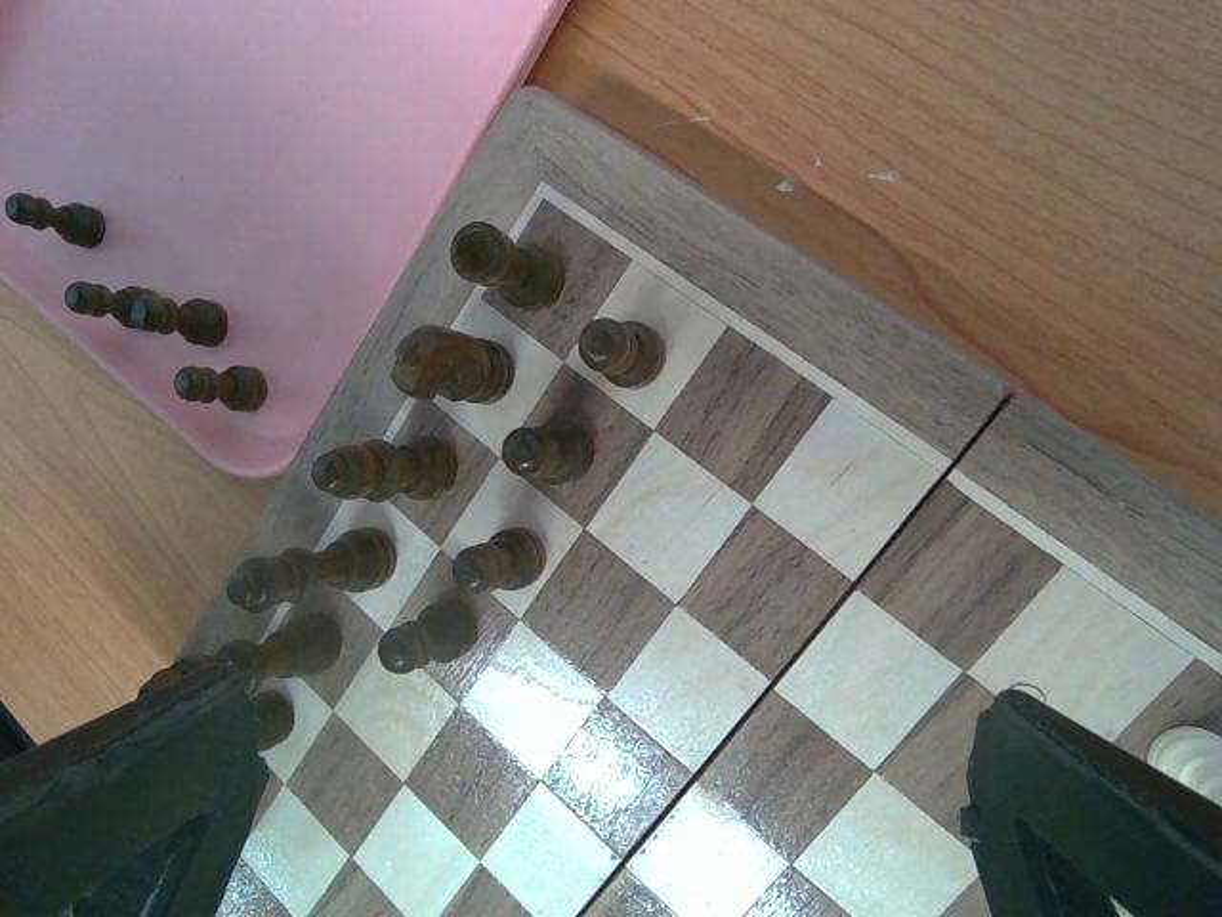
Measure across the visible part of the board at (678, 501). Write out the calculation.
Physical size ≈ 19.5 cm
Endpoints: (271, 503), (1002, 501)
Size in pixels = √((1002 - 271)² + (503 - 501)²) = 731 px
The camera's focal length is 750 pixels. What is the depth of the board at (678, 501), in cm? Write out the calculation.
Distance = focal length · physical size / size in pixels = 750 · 19.5 / 731 = 20.0 cm
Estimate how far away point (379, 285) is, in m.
0.234
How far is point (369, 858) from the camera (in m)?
0.213
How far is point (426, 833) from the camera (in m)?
0.206
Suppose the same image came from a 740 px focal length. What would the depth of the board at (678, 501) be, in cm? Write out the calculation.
Distance = focal length · physical size / size in pixels = 740 · 19.5 / 731 = 19.7 cm
